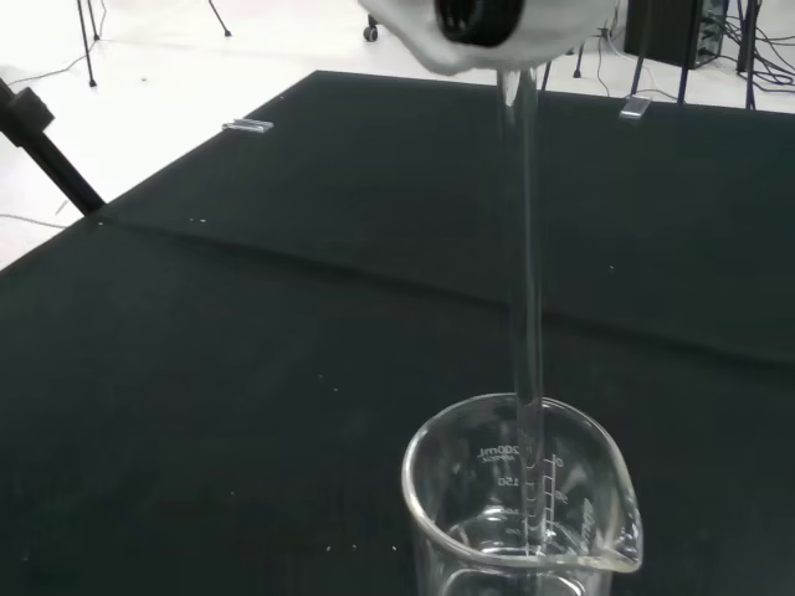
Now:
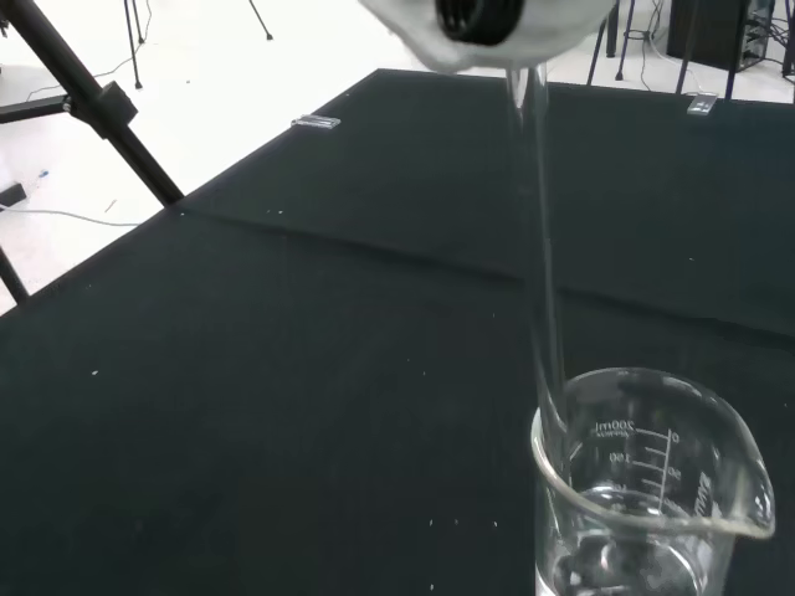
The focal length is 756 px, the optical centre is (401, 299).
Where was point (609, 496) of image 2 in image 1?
[497, 518]
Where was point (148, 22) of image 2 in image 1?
[103, 19]
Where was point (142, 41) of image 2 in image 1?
[97, 38]
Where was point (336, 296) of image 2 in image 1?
[252, 308]
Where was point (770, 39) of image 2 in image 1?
[725, 36]
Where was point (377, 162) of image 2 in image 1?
[306, 167]
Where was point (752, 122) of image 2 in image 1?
[681, 125]
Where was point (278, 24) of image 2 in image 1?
[237, 21]
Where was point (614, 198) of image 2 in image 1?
[540, 204]
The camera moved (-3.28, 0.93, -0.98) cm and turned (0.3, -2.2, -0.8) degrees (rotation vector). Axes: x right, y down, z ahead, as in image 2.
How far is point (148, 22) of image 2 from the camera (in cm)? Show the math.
Match in image 1: (103, 19)
Lens distortion: small
Corrected for the turn = (103, 19) rotated by (-0.3, 2.2, 0.8) degrees = (140, 24)
Shift in x = 140 - 148 = -8 px, too small to triangulate
Estimated depth: about 382.7 cm
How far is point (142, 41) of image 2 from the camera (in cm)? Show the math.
Match in image 1: (97, 38)
Lens distortion: small
Corrected for the turn = (97, 38) rotated by (-0.3, 2.2, 0.8) degrees = (134, 42)
Shift in x = 134 - 142 = -8 px, too small to triangulate
Estimated depth: about 355.5 cm
